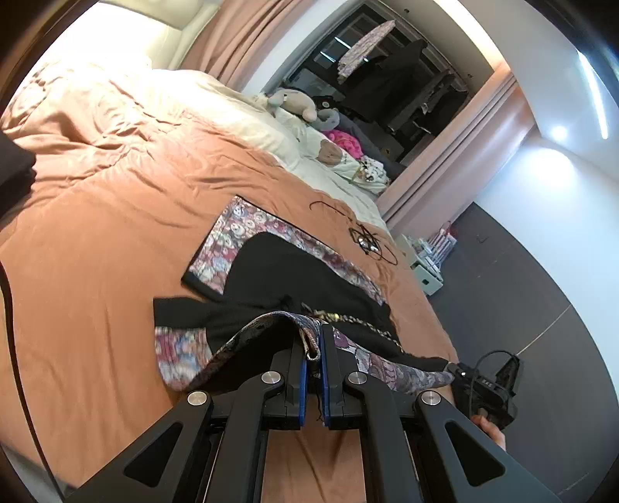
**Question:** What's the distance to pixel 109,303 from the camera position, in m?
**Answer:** 0.204 metres.

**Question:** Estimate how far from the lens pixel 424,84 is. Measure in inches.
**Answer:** 55.9 inches.

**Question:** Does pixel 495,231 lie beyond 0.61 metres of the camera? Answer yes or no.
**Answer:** Yes.

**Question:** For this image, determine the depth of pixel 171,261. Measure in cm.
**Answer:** 31.3 centimetres.

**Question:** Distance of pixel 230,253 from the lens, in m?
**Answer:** 0.416 metres.

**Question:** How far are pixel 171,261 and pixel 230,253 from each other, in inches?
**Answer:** 4.8 inches.

